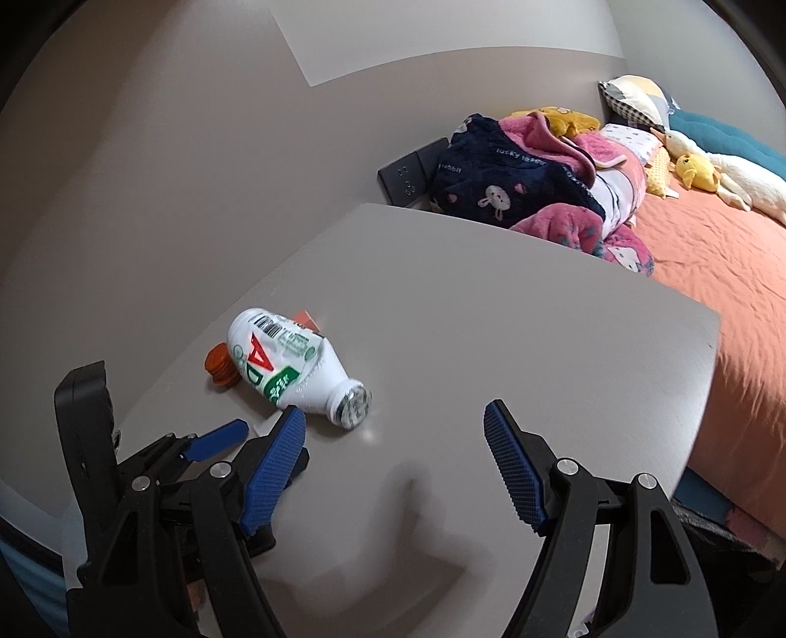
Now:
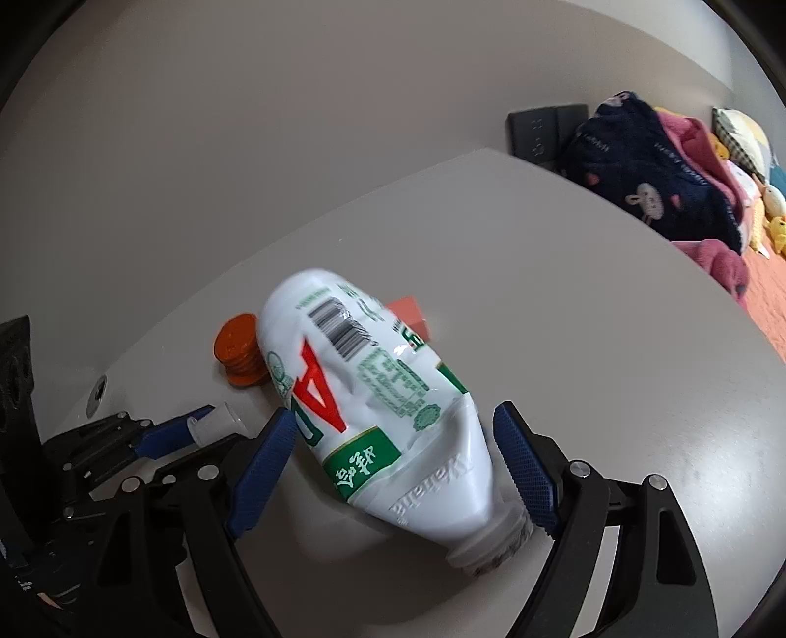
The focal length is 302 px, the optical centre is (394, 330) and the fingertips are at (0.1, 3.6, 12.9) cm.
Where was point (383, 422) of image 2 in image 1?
[291, 362]
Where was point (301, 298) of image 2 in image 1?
[249, 317]
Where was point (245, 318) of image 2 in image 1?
[219, 345]
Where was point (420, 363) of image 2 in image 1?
[304, 332]
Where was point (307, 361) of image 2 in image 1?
[254, 344]
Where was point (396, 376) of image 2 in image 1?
[294, 339]
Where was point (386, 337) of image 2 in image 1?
[289, 325]
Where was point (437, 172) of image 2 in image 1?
[331, 231]
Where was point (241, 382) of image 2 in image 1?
[223, 383]
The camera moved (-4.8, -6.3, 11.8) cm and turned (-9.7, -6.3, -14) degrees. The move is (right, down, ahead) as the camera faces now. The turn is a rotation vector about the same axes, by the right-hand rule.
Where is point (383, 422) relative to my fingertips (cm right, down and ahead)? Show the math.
Same point in image 1: (291, 362)
Lens distortion: small
Without the rotation = (291, 362) rotated by (9.7, 6.3, 14) degrees = (328, 290)
Disparity in y = 290 - 422 = -132 px
Pixels from centre = 290 - 330 = -40 px
Depth = (focal length * move down - pixels from centre * move ahead) / disparity = (302 * (-6.3) - (-40) * 11.8) / (-132) = (-1902.6 - (-472)) / (-132) = -1430.6 / (-132) = 10.8 cm
Right of the camera = (x - centre x) * depth / focal length = (383 - 394) * 10.8 / 302 = -0.4 cm
Down from the camera = (y - centre y) * depth / focal length = (422 - 330) * 10.8 / 302 = 3.3 cm
From the fingertips = (right, down, depth) - fingertips = (-0.4, 3.3, 10.8) - (0.1, 3.6, 12.9) = (-0.5, -0.3, -2.1) cm
Would closing now pinch that exact spot? yes
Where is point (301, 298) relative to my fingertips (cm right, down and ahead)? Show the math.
Same point in image 1: (249, 317)
Lens distortion: small
Without the rotation = (249, 317) rotated by (9.7, 6.3, 14) degrees = (297, 236)
Disparity in y = 236 - 298 = -62 px
Pixels from centre = 236 - 330 = -94 px
Depth = (focal length * move down - pixels from centre * move ahead) / disparity = (302 * (-6.3) - (-94) * 11.8) / (-62) = (-1902.6 - (-1109.2)) / (-62) = -793.4 / (-62) = 12.8 cm
Right of the camera ~ -4.1 cm
Down from the camera ~ -1.4 cm
From the fingertips = (right, down, depth) - fingertips = (-4.1, -1.4, 12.8) - (0.1, 3.6, 12.9) = (-4.2, -5.0, -0.1) cm
Would closing now pinch that exact spot? no
